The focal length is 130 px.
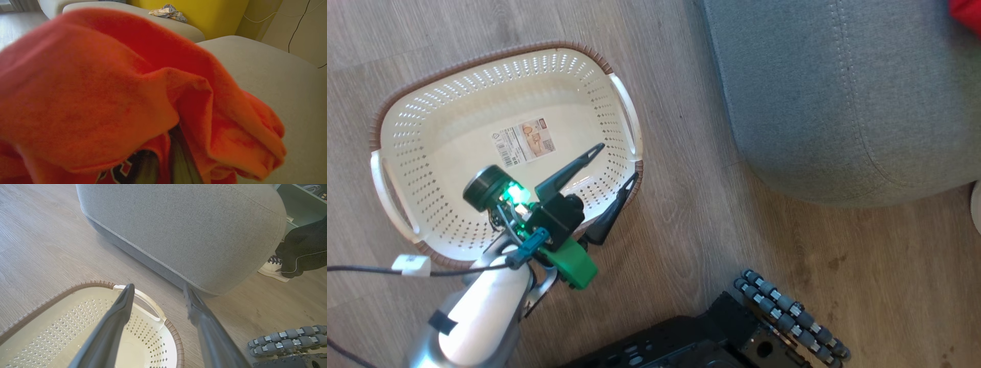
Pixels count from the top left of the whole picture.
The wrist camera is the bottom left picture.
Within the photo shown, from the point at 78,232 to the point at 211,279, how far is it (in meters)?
0.542

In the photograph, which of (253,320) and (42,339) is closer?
(42,339)

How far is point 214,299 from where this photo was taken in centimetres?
49.2

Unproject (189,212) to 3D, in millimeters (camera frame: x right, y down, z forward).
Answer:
(52, -118, 245)

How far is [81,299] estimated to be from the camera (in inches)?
9.15

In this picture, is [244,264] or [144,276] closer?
[244,264]

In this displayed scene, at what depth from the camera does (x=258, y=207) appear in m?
0.209

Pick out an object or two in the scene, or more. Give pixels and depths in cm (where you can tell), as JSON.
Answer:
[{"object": "dark trouser leg", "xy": [304, 250]}, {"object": "white laced shoe", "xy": [271, 269], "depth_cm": 68.5}]

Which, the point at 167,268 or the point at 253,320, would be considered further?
the point at 253,320

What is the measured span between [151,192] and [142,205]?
0.129ft

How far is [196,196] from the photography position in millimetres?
228

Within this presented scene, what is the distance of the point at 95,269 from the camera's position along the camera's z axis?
0.423 m

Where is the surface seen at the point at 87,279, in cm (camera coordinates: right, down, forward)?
(-23.6, 2.2, 39.3)

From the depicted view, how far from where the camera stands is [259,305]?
1.796 ft

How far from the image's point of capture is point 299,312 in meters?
0.599

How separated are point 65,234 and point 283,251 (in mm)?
1073

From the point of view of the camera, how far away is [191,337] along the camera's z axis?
0.368m

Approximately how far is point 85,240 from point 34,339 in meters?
0.404
